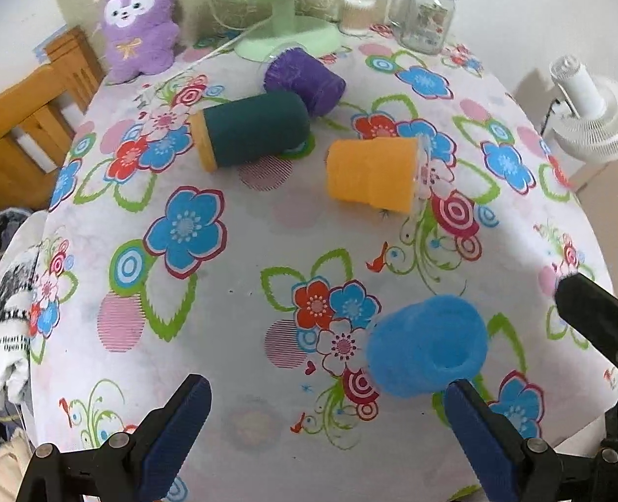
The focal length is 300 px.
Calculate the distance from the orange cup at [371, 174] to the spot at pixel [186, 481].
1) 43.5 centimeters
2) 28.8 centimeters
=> 2
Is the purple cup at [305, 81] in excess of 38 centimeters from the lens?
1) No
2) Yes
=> 1
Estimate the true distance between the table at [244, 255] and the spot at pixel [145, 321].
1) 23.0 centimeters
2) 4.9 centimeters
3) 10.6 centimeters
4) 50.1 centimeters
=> 3
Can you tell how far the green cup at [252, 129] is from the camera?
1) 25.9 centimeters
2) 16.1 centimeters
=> 1
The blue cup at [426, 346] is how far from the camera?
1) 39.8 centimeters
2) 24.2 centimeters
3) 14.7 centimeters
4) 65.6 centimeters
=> 3
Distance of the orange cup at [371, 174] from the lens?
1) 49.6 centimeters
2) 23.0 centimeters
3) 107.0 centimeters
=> 2
